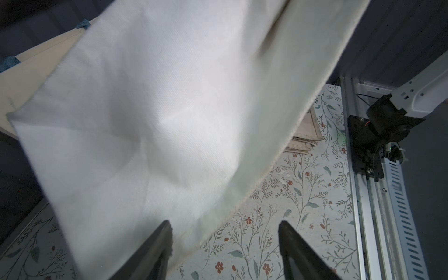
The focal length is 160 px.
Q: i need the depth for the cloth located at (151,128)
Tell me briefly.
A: Somewhere near 113 millimeters.
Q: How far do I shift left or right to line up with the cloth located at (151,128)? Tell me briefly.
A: It comes to 52 millimeters to the left.
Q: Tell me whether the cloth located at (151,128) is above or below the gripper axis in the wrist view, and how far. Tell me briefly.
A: That's 44 millimeters up, gripper frame.
